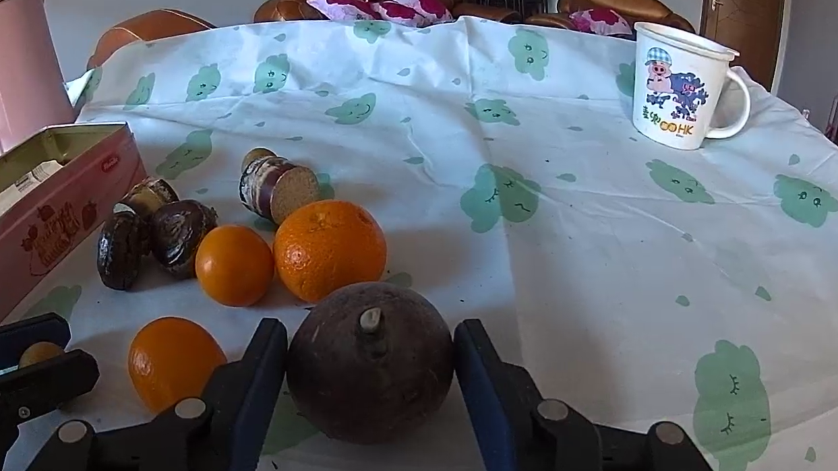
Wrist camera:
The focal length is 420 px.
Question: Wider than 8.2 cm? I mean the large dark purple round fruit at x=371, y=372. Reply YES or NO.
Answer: NO

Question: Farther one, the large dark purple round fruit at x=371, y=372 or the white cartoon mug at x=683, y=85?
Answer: white cartoon mug

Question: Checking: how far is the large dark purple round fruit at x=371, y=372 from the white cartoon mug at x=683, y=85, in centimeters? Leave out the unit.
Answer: 33.2

